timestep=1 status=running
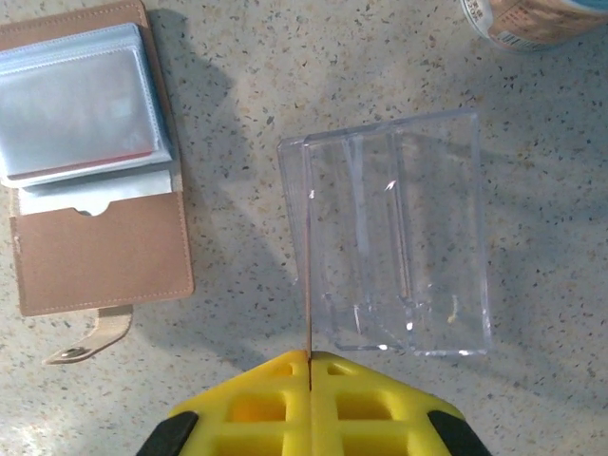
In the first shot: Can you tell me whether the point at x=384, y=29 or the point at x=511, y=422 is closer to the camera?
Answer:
Closer: the point at x=384, y=29
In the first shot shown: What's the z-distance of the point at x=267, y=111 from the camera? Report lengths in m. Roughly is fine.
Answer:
Maybe 0.20m.
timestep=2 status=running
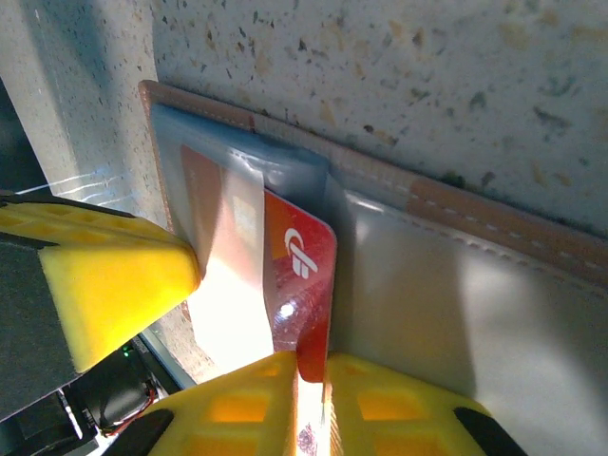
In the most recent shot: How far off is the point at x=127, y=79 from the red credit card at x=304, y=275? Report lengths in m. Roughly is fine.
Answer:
roughly 0.11m
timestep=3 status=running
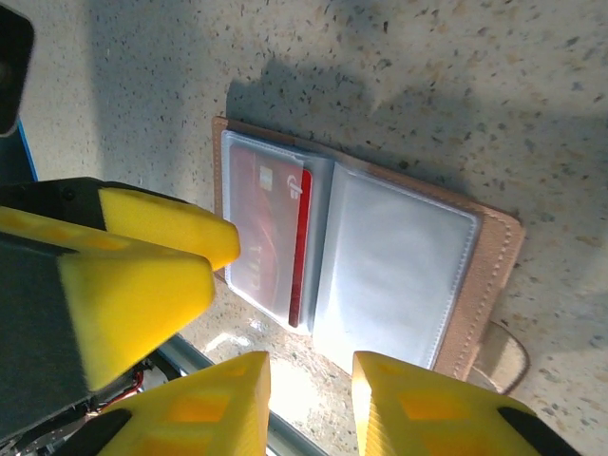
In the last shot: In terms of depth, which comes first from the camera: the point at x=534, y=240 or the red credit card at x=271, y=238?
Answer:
The point at x=534, y=240 sits closer.
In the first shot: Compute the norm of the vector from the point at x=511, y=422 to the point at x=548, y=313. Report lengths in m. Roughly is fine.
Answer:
Around 0.08m.
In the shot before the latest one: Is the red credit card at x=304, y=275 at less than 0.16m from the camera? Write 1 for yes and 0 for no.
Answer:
1
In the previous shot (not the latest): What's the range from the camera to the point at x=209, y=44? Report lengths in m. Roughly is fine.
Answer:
The camera is 0.09m from the point at x=209, y=44.
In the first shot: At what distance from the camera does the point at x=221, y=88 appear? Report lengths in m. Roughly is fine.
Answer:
Close to 0.20m.
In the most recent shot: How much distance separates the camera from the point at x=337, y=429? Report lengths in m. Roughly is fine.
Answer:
I'd estimate 0.22m.
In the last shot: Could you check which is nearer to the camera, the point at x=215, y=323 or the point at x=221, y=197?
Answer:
Going with the point at x=221, y=197.
